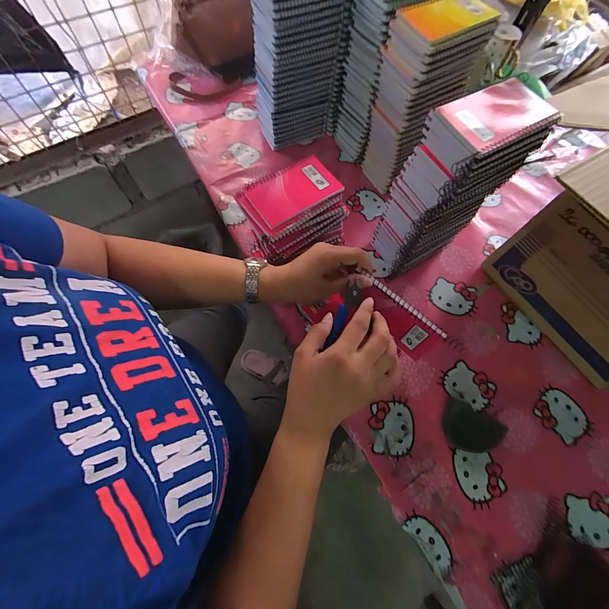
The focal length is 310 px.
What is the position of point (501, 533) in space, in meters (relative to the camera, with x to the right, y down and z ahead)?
(0.279, 0.324, 0.436)

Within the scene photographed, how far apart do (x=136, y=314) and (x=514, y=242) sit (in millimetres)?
567

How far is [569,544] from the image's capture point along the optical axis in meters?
0.439

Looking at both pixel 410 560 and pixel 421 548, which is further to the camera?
pixel 410 560

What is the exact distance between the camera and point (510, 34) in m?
0.766

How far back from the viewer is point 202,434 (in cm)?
25.5

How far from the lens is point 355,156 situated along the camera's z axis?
2.296 feet

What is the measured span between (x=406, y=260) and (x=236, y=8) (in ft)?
2.376

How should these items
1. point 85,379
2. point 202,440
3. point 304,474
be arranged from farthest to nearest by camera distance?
point 304,474, point 202,440, point 85,379

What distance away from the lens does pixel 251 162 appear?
699mm

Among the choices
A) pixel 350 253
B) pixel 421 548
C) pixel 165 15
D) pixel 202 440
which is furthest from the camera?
pixel 165 15

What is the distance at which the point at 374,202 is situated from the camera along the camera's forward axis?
670 millimetres

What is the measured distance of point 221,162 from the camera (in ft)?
2.276

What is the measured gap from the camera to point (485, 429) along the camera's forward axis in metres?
0.463

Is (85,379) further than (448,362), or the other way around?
(448,362)

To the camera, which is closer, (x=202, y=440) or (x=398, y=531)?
(x=202, y=440)

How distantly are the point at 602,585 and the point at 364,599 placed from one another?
801 mm

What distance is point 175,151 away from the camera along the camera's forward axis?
1.026 m

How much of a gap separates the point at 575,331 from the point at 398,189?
371 mm

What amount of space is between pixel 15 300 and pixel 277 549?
0.278 m

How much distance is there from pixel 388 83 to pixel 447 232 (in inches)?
10.60

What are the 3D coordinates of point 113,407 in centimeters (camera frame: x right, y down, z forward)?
(-13.4, 7.2, 21.5)

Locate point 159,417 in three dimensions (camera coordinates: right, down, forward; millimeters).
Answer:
(-111, 86, 236)
